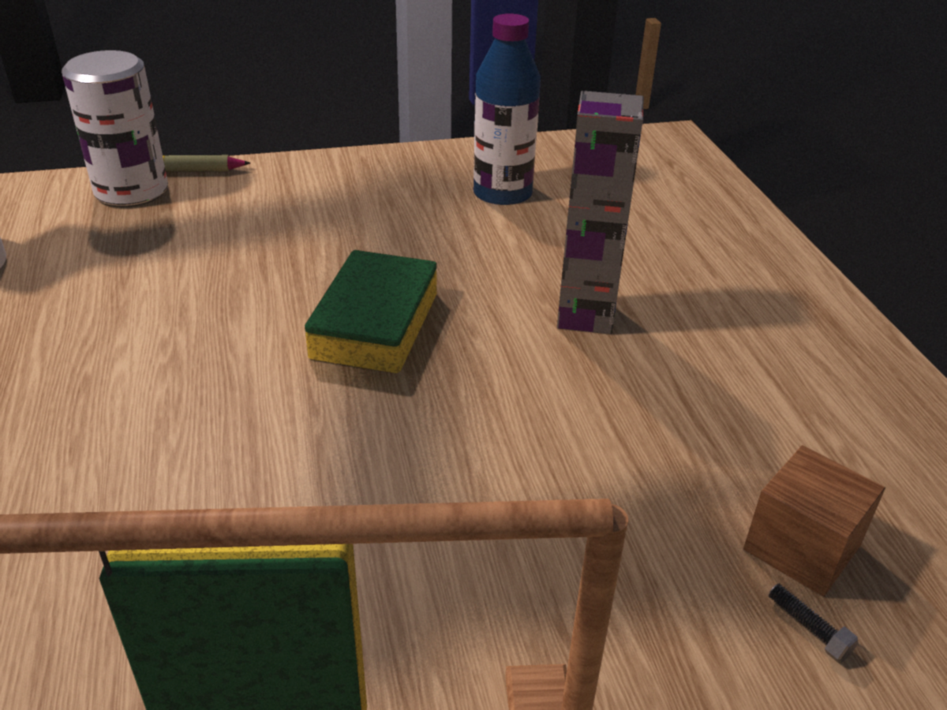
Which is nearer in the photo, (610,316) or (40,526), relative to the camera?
(40,526)

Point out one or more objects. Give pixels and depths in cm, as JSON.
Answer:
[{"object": "sponge", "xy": [372, 311], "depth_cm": 65.7}, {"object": "marker", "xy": [201, 163], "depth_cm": 87.5}]

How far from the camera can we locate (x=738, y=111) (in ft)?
10.180

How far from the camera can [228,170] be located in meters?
0.882

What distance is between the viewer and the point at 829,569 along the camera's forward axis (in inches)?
19.43

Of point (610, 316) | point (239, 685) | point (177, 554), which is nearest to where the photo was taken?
point (177, 554)

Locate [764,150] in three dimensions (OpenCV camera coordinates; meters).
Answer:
(0.911, -0.641, 2.870)

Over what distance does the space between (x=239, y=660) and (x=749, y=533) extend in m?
0.320

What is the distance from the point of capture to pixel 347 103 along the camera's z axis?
3.079 m

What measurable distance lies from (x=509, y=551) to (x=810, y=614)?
164 mm

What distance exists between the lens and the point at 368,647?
1.556 feet

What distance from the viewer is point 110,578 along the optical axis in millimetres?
275

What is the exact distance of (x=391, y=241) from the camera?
792mm

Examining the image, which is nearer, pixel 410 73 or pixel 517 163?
pixel 517 163

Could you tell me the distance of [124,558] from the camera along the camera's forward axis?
28.0 centimetres

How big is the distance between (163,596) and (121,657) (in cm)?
21.9

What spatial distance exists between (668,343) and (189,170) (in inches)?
19.30

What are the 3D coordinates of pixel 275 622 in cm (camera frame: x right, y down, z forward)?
(-6.3, 8.5, 29.2)
